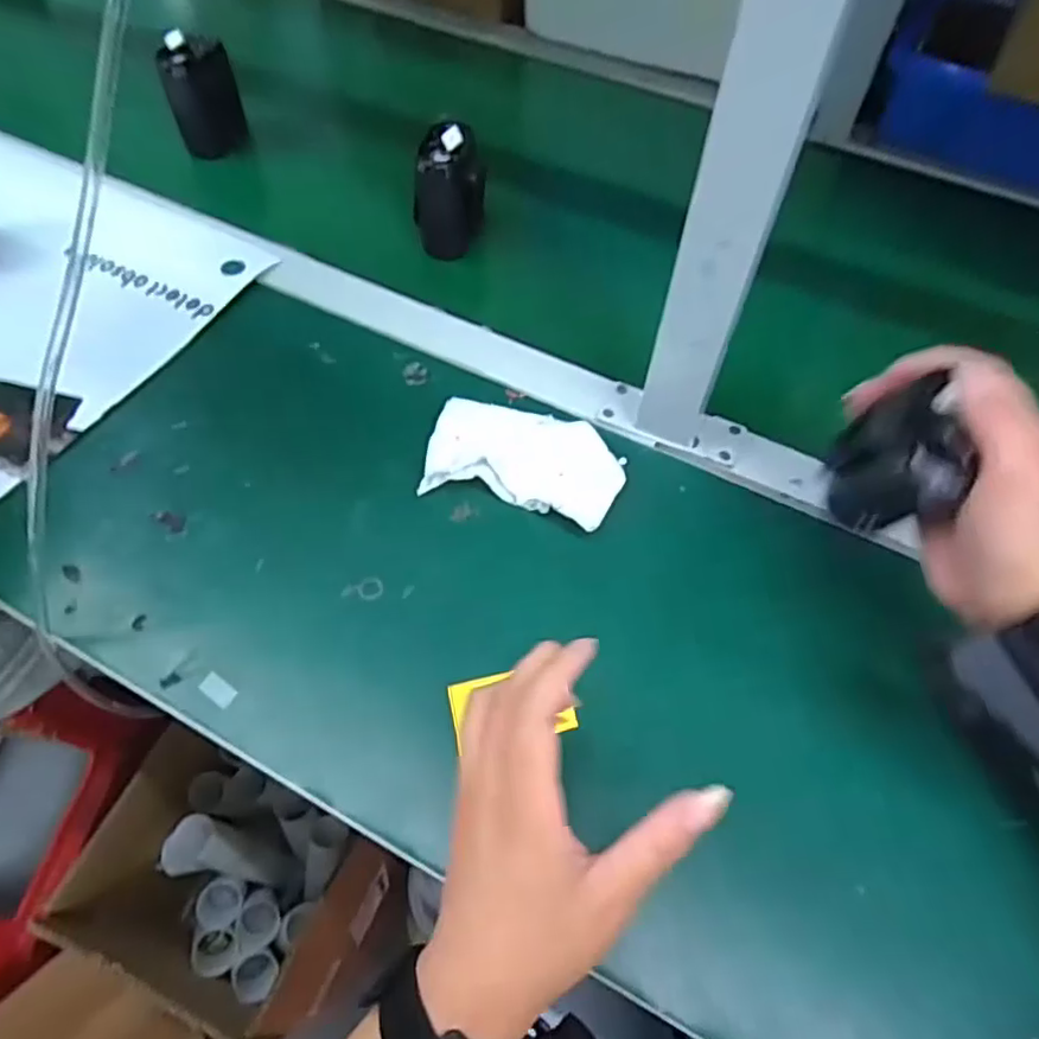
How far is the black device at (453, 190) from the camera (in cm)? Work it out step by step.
Endpoints: (449, 119), (449, 260)
True size ≈ 11.3 cm
Size in pixels = 260 - 119 = 141 px
Focal length ≈ 700 px
Distance = focal length * true size / size in pixels = 700 * 11.3 / 141 = 56.1 cm
